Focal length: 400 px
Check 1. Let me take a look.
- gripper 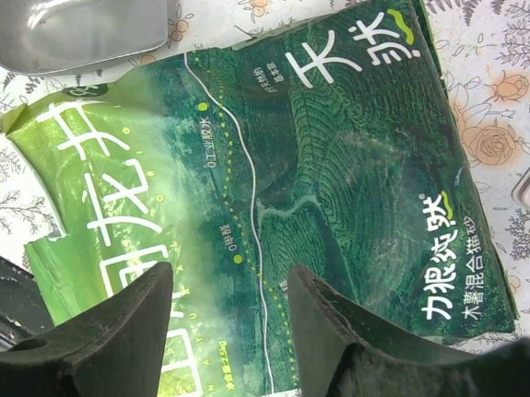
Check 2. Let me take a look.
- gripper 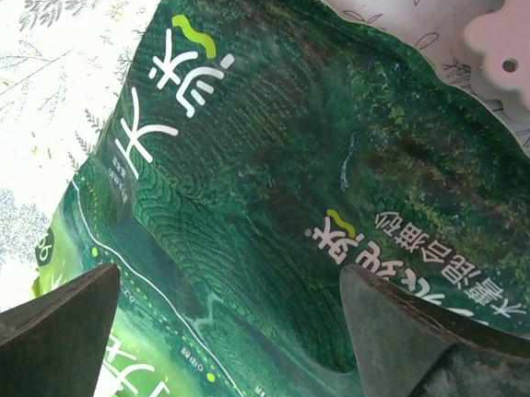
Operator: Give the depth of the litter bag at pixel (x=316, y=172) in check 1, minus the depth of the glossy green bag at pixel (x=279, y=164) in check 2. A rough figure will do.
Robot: 5 centimetres
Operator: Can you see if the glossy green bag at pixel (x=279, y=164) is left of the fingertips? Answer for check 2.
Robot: no
